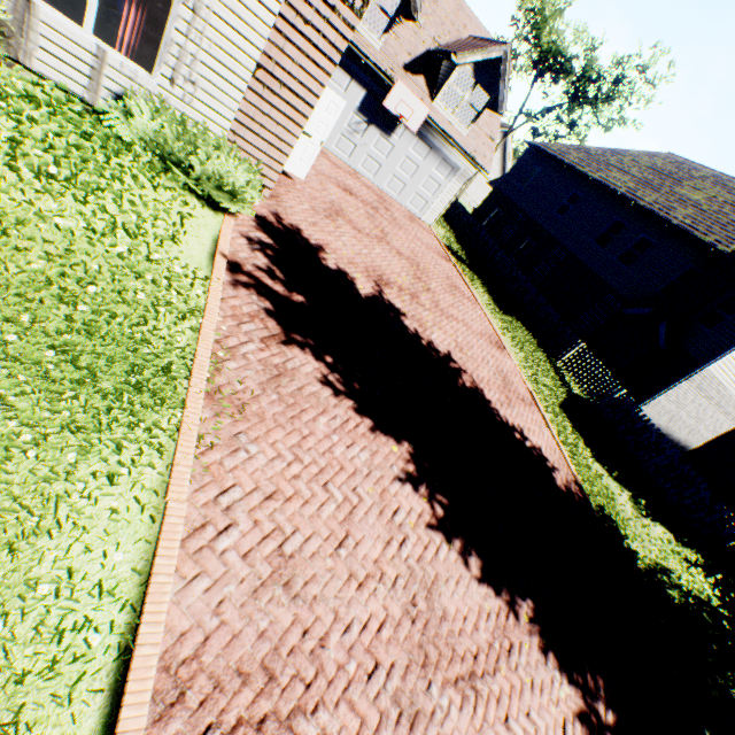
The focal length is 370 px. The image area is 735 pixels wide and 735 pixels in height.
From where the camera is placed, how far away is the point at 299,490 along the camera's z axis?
15.1ft

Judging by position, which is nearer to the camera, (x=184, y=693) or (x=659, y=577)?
(x=184, y=693)

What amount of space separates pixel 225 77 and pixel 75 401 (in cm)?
564

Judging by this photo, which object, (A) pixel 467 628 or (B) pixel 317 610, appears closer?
(B) pixel 317 610

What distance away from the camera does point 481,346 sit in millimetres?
11695

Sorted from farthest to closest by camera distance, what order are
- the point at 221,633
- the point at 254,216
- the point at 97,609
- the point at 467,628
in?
1. the point at 254,216
2. the point at 467,628
3. the point at 221,633
4. the point at 97,609

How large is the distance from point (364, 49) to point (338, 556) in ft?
55.1

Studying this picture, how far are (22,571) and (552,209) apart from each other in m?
27.4

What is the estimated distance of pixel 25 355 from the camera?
140 inches

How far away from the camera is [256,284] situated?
641cm

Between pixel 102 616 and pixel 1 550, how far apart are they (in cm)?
89

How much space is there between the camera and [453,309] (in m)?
12.3

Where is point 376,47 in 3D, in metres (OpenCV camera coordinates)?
(0.33, -12.10, 13.91)

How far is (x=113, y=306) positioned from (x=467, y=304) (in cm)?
1168

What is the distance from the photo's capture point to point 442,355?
31.0ft

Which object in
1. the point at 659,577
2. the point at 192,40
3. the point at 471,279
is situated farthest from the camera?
the point at 471,279

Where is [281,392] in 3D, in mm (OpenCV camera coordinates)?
(-1240, 358, 5328)

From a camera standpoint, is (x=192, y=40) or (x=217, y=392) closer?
(x=217, y=392)

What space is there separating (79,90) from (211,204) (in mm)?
2386

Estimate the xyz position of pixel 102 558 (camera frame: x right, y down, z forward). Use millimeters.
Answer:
(-2238, 1617, 3107)

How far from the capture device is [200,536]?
3.64 metres

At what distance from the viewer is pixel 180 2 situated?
534cm

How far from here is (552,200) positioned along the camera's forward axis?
76.6 ft
